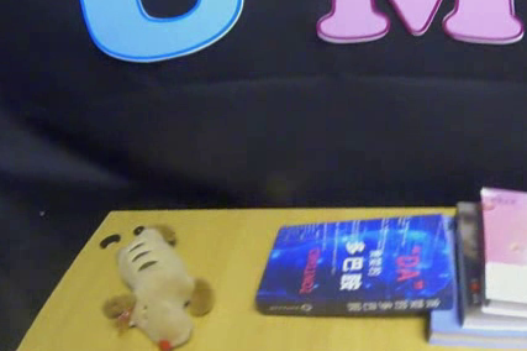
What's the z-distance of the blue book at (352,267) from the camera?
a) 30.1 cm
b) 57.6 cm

b

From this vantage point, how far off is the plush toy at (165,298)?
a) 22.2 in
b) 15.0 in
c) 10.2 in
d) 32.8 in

a

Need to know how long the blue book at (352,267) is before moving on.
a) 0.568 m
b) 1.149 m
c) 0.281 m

c

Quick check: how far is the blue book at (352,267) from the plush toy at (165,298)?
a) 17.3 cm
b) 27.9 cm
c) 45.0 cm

b

